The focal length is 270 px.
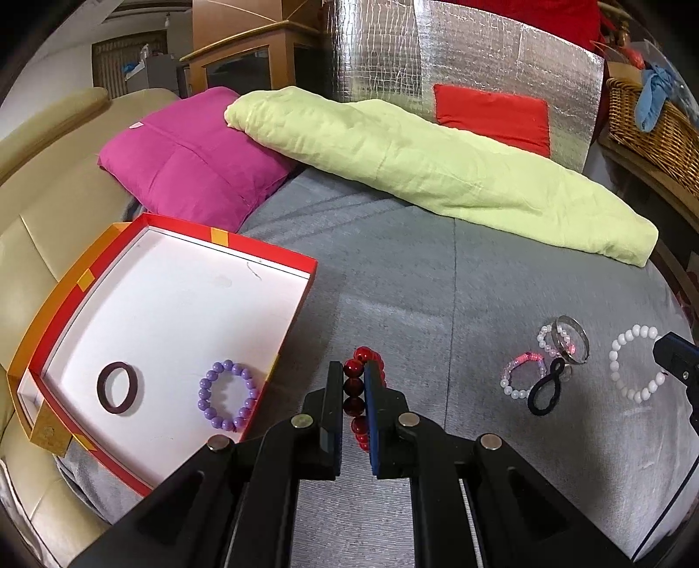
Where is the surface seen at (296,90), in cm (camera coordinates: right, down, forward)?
(-9.9, -39.3, 38.4)

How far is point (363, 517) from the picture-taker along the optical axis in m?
0.140

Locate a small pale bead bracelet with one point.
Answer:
(548, 338)

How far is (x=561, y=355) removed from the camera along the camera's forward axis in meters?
0.210

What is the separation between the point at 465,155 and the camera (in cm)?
35.9

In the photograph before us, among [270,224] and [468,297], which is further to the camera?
[270,224]

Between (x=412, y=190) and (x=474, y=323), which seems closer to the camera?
(x=474, y=323)

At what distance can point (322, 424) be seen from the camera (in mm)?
79

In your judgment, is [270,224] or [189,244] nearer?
[189,244]

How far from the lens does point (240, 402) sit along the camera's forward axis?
19.3cm

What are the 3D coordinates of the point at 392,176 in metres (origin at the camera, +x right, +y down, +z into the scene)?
(0.065, -0.182, 0.365)

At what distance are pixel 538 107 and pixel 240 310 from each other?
3.397 feet

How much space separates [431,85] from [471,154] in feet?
1.956

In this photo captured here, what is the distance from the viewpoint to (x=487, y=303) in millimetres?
270

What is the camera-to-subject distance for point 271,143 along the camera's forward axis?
1.212 ft

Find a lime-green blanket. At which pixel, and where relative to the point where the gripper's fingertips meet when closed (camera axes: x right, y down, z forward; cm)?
(436, 161), offset (13.1, -24.2, 21.8)

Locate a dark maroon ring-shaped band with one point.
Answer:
(117, 387)

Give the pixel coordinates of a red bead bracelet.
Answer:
[355,396]

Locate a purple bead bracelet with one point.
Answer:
(227, 396)

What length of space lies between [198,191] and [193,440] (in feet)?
1.130

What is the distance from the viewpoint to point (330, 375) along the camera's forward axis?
10.9 cm

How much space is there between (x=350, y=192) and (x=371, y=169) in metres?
0.085
